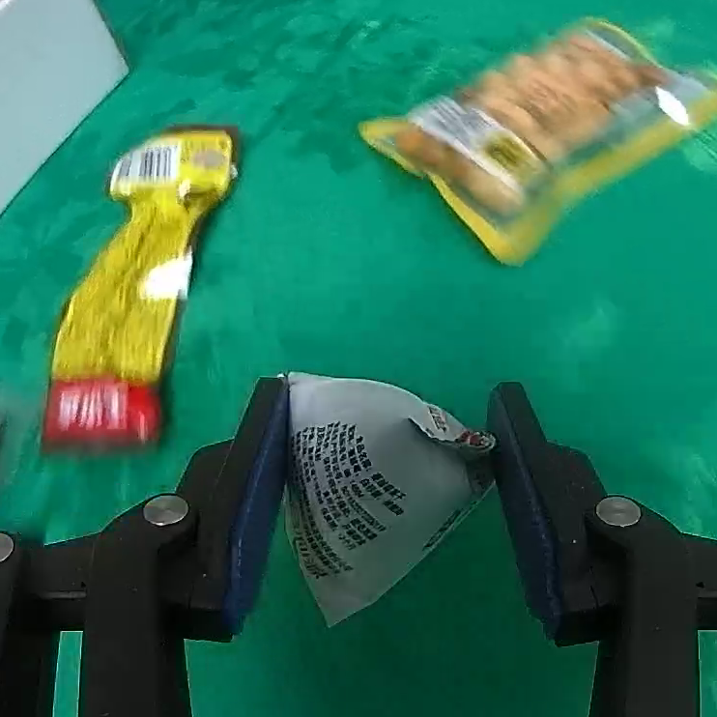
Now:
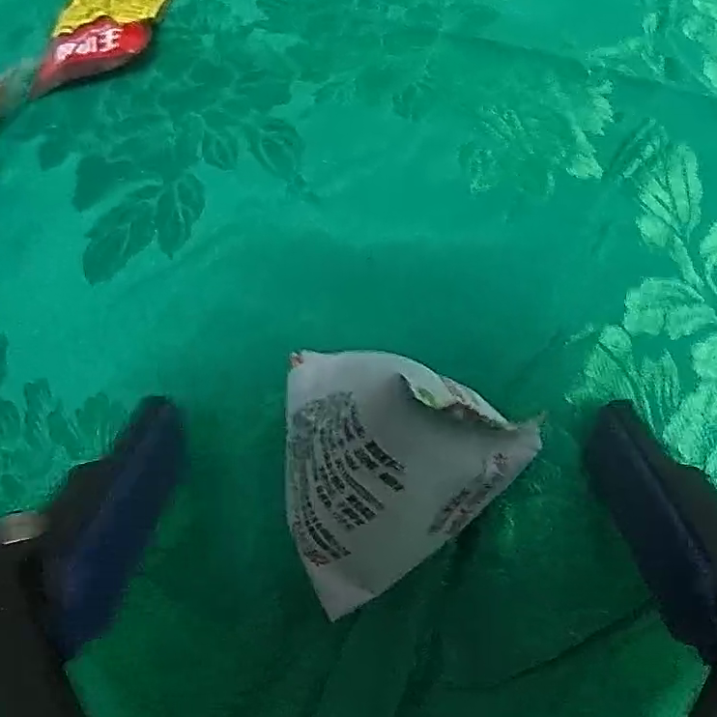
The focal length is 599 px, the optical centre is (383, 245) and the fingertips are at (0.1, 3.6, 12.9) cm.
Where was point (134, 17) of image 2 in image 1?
[139, 368]
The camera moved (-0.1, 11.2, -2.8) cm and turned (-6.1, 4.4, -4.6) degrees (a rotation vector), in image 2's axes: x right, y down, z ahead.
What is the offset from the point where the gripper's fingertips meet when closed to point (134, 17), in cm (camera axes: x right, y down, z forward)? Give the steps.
In image 1: (139, 368)
Lens distortion: too large to triangulate
Depth by eye ≈ 23.1 cm
Right of the camera ≈ -10.8 cm
Down from the camera ≈ -9.9 cm
From the fingertips = (right, down, depth) − fingertips = (-10.8, -9.9, 23.1) − (0.1, 3.6, 12.9) = (-10.9, -13.5, 10.2) cm
Between the fingers? no
